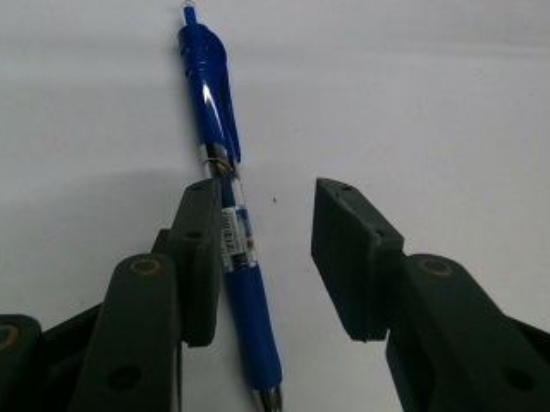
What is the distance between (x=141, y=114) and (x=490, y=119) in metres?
0.168

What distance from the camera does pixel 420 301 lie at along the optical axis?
0.067 metres

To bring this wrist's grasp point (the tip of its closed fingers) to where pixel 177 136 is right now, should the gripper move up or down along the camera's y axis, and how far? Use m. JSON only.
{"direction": "up", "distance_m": 0.027}

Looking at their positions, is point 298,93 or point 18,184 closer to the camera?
point 18,184

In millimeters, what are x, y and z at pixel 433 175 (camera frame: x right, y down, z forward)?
(71, -14, 174)

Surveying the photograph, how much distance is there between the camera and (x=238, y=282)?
4.90 inches

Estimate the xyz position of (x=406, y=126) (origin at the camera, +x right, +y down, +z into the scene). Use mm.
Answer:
(58, -36, 172)

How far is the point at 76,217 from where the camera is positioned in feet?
0.372

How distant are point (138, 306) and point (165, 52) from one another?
10.5 centimetres

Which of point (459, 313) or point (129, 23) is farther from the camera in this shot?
point (129, 23)

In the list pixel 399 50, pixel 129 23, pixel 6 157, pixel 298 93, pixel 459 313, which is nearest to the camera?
pixel 459 313

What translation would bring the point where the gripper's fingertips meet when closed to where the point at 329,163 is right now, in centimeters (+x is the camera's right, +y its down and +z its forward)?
(2.1, -1.9, 4.1)

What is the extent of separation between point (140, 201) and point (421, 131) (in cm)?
12.8

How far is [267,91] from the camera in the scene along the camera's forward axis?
0.147m

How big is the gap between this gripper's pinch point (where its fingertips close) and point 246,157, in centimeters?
3.6

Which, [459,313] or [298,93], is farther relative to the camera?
[298,93]

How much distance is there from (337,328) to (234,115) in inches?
3.49

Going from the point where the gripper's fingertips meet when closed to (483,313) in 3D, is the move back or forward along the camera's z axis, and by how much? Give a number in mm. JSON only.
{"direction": "back", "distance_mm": 48}

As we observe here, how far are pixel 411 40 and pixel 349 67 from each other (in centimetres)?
4.1

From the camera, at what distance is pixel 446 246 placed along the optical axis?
171mm

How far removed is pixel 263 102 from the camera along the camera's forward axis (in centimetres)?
14.6

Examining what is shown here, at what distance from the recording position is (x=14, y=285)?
0.341ft

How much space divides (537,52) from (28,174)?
0.839 feet

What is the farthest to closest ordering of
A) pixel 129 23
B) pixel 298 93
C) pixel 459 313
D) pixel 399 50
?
pixel 399 50 > pixel 298 93 > pixel 129 23 > pixel 459 313

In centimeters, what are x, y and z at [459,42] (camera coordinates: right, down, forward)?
(9.2, -8.2, 19.4)

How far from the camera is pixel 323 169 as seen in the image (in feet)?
0.499

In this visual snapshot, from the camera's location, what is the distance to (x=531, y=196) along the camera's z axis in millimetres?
198
